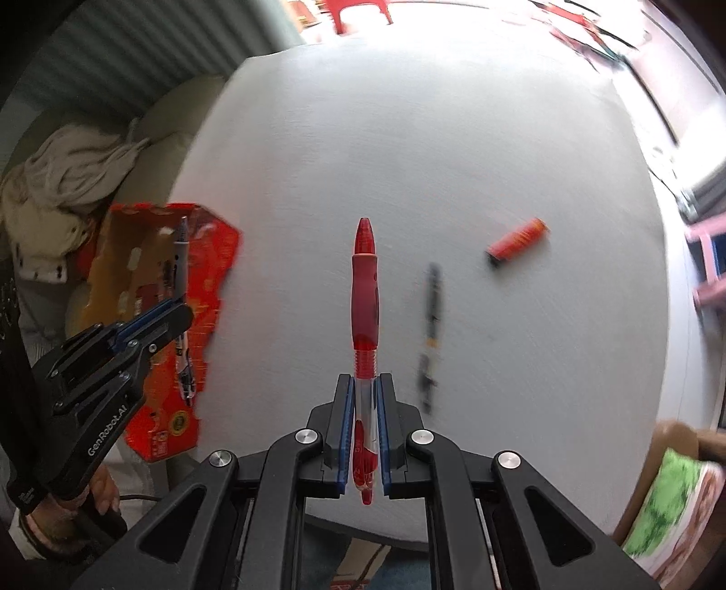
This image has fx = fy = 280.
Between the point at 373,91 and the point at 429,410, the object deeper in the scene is the point at 373,91.
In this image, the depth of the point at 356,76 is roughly thirty-three centimetres.
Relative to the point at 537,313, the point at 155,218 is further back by six centimetres.
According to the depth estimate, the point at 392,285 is twenty-seven centimetres from the camera.
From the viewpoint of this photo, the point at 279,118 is thirty-four centimetres away.
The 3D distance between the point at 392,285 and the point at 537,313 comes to fifteen centimetres.
